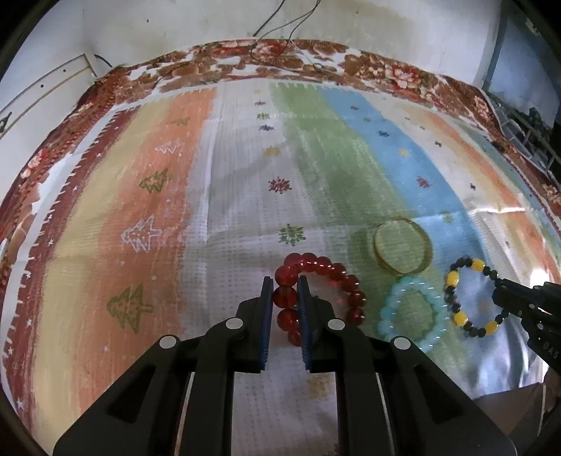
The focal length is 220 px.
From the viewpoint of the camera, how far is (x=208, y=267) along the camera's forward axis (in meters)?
0.15

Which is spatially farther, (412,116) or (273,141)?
(412,116)

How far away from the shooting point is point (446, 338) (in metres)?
0.13

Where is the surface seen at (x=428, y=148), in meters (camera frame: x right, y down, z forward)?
(0.257, -0.147, 0.300)

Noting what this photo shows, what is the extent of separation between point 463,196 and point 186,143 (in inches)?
15.67

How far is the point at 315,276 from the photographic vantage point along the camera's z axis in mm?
153

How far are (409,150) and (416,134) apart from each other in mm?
99

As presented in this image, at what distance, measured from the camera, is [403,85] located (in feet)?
1.91

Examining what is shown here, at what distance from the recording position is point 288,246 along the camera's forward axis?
16.9cm

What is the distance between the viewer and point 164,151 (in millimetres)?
236

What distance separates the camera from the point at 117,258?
145 millimetres

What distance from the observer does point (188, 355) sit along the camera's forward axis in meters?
0.06

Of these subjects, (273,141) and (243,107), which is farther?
(243,107)

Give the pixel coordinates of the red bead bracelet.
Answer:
(337, 272)

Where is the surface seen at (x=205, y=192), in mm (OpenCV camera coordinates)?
(-76, -38, 197)

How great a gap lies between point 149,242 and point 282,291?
12.4 cm

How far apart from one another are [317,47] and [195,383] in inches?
37.47

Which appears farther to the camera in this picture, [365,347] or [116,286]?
[116,286]
